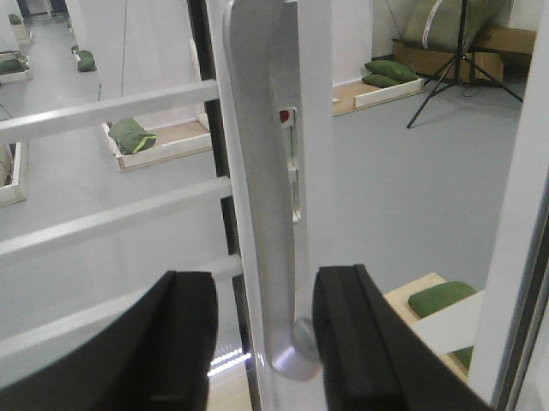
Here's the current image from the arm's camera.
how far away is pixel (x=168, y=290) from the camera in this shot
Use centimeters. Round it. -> Close to 10 centimeters.
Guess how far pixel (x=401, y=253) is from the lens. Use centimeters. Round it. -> Somewhere near 129 centimeters.
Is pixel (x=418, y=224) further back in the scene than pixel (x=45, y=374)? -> Yes.
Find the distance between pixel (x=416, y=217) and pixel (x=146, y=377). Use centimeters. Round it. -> I'd say 144 centimeters.
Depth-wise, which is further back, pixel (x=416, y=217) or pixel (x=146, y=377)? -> It would be pixel (x=416, y=217).
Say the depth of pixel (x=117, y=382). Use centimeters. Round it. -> Close to 7 centimeters.
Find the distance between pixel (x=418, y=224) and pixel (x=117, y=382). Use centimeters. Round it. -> My estimate is 142 centimeters.
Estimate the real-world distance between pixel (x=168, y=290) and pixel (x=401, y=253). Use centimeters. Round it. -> 127 centimeters
